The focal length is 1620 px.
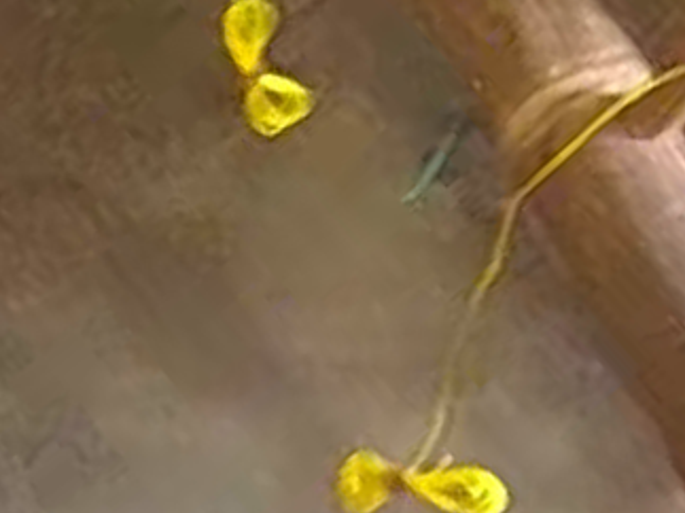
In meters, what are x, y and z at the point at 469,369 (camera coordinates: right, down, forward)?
(0.103, 0.093, 1.348)

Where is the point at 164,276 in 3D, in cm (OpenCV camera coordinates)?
(-15.4, 1.7, 138.7)

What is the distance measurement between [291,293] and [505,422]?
0.21 metres

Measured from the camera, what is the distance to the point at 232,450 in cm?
135.4

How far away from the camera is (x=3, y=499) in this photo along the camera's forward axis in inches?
52.62

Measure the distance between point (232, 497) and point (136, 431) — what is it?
97mm

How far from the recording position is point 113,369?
1.37 meters

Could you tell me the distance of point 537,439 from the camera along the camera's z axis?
1331 mm

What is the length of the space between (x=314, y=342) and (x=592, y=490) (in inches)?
10.11

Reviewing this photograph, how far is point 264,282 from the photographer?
1388 millimetres

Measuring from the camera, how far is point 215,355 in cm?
137.0

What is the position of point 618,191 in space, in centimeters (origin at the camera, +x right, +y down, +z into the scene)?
(7.9, -1.9, 46.9)

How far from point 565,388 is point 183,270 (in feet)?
1.10

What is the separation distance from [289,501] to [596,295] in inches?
35.30

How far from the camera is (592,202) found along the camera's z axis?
0.47 meters

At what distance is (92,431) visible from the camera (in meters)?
1.36

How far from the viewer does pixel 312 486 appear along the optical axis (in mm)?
1344
